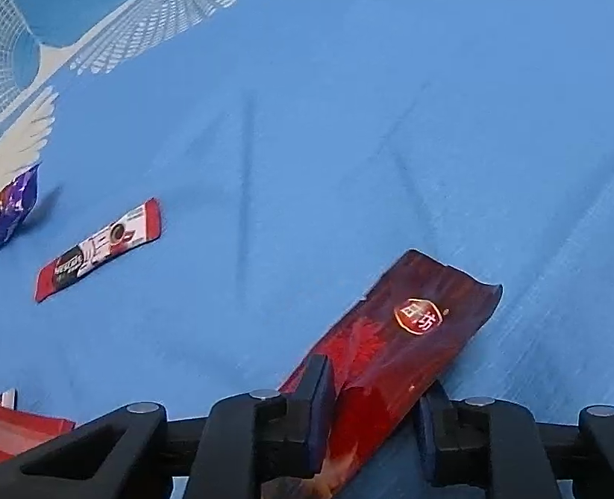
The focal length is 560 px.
Q: Would you say point <163, 77> is behind the dark red snack packet at <406, 336>, depth-wise, from the camera's view?
A: Yes.
Q: Find the depth of point <1, 162>.
A: 441 millimetres.
Q: Is it more than 900 millimetres from the camera to point <137, 6>?
A: No.
